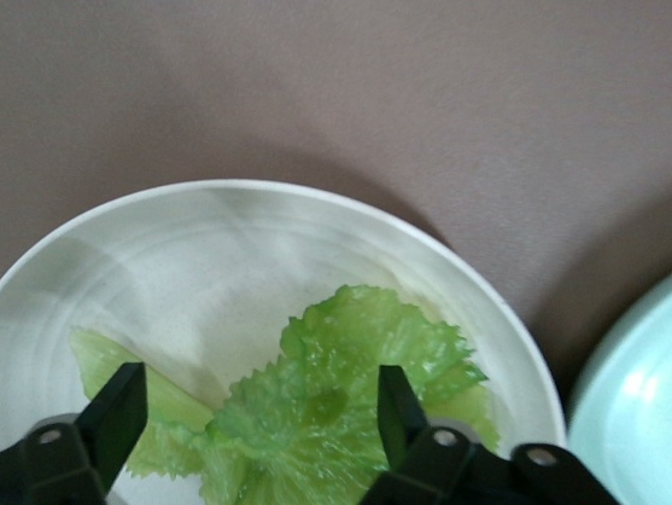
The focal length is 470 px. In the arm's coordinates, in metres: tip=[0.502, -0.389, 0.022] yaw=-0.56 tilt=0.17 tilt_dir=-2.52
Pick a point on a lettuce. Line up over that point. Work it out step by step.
Lettuce: pixel (323, 421)
Where the gripper would land: (264, 382)
Offset right in the picture ≈ 0.021 m
Offset up in the picture ≈ -0.011 m
Picture right, in the arm's axes = (cos(yaw), sin(yaw)) = (cos(-0.56), sin(-0.56)) = (0.847, -0.531)
Picture up, in the arm's axes = (-sin(yaw), cos(yaw)) = (0.531, 0.847)
Move = offset right × picture right + offset up × picture up = 0.021 × (0.847, -0.531) + (-0.011) × (0.531, 0.847) = (0.012, -0.020) m
Target = tip + move = (0.502, -0.389) + (0.012, -0.020) = (0.514, -0.409) m
Distance to move = √(0.012² + (-0.020)²) = 0.023 m
Lined up to begin with (within 0.02 m)? 0.023 ≥ 0.02, so no
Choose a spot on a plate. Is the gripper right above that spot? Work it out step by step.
Plate: pixel (203, 251)
Where the gripper would land: (264, 382)
Offset right in the picture ≈ -0.022 m
Offset up in the picture ≈ 0.048 m
Picture right, in the arm's axes = (cos(yaw), sin(yaw)) = (cos(-0.56), sin(-0.56)) = (0.847, -0.531)
Picture up, in the arm's axes = (-sin(yaw), cos(yaw)) = (0.531, 0.847)
Move = offset right × picture right + offset up × picture up = -0.022 × (0.847, -0.531) + 0.048 × (0.531, 0.847) = (0.007, 0.052) m
Target = tip + move = (0.502, -0.389) + (0.007, 0.052) = (0.509, -0.337) m
Distance to move = √(0.007² + 0.052²) = 0.052 m
Lined up (within 0.02 m)? 0.052 ≥ 0.02, so no
